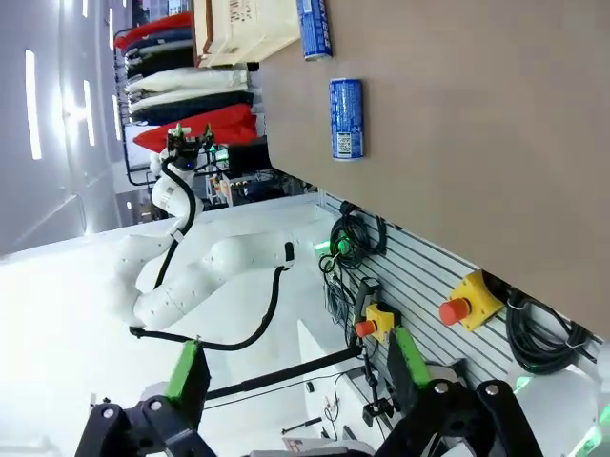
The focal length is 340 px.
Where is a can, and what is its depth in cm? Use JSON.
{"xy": [346, 90], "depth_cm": 49.7}
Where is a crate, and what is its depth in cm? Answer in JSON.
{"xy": [253, 29], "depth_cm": 61.0}
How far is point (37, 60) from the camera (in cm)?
250.1
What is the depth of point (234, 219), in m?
2.125
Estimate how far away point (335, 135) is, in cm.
53.2
